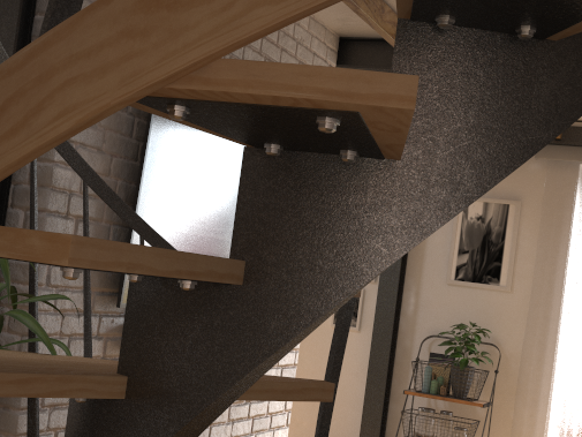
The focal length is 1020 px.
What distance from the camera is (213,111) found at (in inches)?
53.3

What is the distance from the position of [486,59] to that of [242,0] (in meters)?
0.58

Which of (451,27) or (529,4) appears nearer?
(529,4)

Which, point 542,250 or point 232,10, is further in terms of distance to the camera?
point 542,250

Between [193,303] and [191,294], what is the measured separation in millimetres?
16

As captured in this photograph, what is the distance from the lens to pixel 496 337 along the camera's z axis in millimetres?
6453

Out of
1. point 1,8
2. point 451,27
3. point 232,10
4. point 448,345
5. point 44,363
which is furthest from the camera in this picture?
point 448,345

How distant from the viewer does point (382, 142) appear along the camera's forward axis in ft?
4.77

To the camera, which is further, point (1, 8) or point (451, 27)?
point (1, 8)

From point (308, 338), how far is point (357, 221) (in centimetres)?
537

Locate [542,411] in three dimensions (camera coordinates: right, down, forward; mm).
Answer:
(1534, 1176, 6227)

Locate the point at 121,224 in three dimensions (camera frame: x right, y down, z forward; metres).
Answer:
(-0.55, 0.02, 3.29)

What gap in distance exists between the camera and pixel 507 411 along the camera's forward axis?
251 inches

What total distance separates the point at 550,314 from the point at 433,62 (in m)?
4.95

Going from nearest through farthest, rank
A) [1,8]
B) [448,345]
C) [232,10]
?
1. [232,10]
2. [1,8]
3. [448,345]

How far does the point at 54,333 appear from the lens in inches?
118

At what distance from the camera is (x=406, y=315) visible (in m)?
6.69

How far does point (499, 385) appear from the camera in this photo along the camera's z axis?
642 cm

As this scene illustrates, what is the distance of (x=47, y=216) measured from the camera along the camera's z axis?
2.92 m

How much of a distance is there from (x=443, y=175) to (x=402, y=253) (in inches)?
5.4

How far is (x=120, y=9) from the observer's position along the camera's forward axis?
123cm

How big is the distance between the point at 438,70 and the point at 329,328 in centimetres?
534

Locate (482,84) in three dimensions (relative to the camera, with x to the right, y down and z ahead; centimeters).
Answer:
(31, -21, 164)
